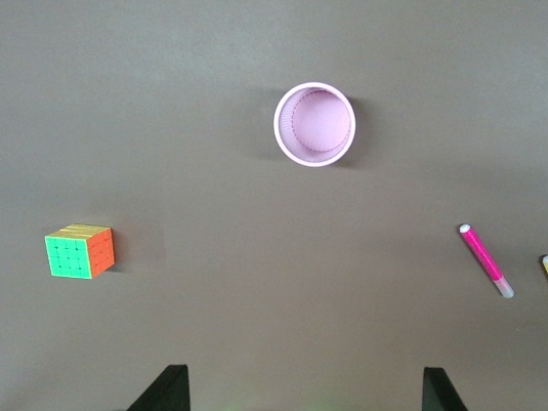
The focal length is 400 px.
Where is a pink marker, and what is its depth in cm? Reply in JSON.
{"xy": [485, 261], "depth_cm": 56.6}
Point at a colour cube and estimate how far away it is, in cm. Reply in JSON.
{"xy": [81, 252], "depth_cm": 54.8}
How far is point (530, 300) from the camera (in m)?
0.591
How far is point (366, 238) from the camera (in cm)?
57.6
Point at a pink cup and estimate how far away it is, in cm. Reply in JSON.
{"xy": [313, 123], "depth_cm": 52.5}
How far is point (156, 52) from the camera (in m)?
0.511
